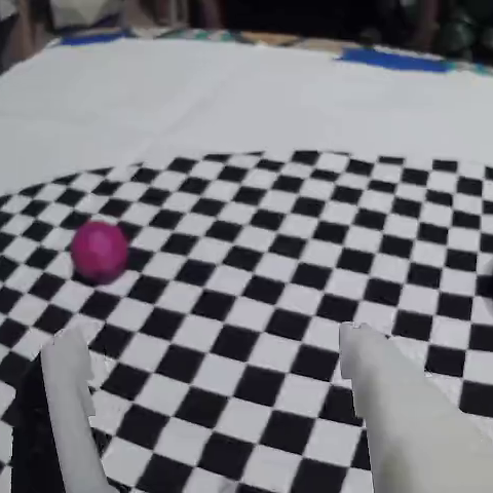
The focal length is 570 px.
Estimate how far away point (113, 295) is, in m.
0.296
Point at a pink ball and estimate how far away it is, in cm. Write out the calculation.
Position in the image: (99, 250)
Endpoints: (99, 221), (99, 285)
Size in the image = 285 − 221 = 64 px
Actual size ≈ 3.5 cm
Depth = focal length × actual size / size in the image = 570 × 3.5 / 64 = 31.2 cm
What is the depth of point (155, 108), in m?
0.480
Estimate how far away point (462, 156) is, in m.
0.407
